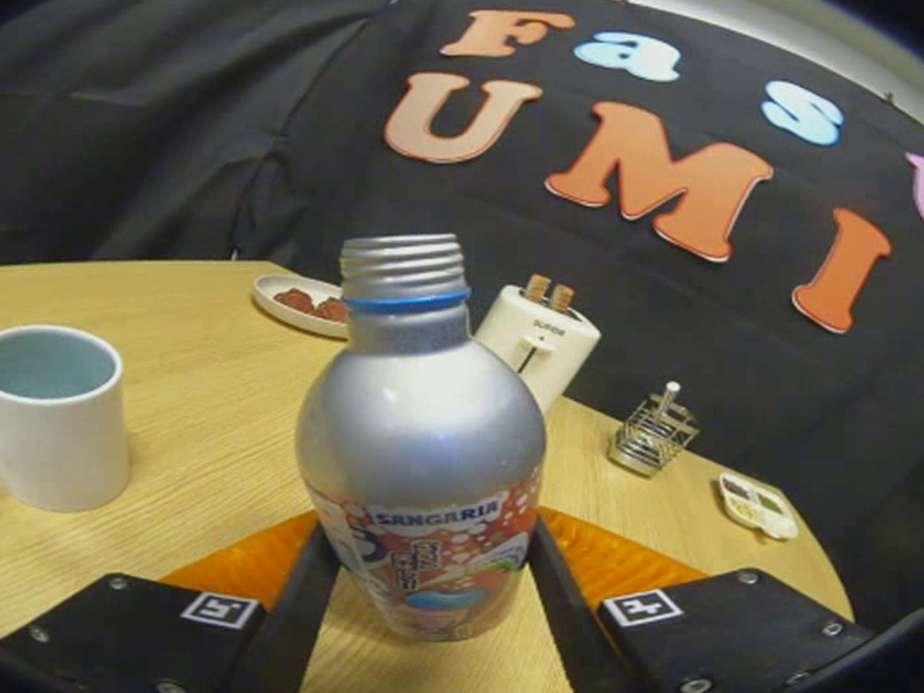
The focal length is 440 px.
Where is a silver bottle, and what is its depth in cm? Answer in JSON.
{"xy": [420, 436], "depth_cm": 9.5}
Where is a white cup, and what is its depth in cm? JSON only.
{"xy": [49, 416], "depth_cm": 13.1}
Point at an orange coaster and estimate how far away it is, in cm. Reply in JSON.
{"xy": [233, 572], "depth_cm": 9.7}
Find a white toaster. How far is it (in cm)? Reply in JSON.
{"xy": [538, 341], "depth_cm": 50.4}
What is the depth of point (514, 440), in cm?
10.2
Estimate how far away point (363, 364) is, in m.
0.10
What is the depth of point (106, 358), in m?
0.19
